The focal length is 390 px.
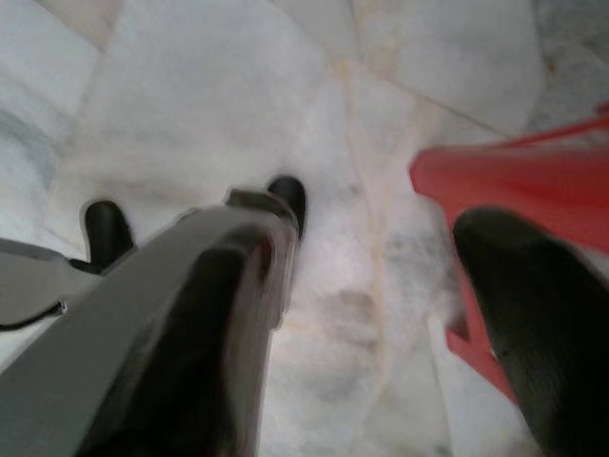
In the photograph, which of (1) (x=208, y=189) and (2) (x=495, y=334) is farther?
(1) (x=208, y=189)

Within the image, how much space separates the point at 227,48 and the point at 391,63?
0.243 meters

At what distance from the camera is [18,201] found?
2.000 ft

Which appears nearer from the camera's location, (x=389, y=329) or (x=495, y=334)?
(x=495, y=334)

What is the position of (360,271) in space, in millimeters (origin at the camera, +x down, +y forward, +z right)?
(75, 615, 87)

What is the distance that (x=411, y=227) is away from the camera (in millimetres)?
602

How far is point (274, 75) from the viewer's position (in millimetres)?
576

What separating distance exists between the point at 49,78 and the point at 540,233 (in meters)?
0.702

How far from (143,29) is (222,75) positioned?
13.4 centimetres

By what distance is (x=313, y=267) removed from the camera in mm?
616

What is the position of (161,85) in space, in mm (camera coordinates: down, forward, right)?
(-209, 581, -217)

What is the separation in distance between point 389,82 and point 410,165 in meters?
0.127

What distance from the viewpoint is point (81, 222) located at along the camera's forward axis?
61.2 cm

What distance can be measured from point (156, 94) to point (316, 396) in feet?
1.790

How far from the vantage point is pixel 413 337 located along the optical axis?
0.628 meters

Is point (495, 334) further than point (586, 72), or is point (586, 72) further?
point (586, 72)

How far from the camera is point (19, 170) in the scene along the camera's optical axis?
603 millimetres

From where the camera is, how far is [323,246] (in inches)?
24.02

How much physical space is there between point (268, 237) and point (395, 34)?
577 millimetres

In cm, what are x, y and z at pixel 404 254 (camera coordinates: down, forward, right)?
(4.8, 60.8, 15.6)

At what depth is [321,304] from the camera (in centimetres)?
62.4
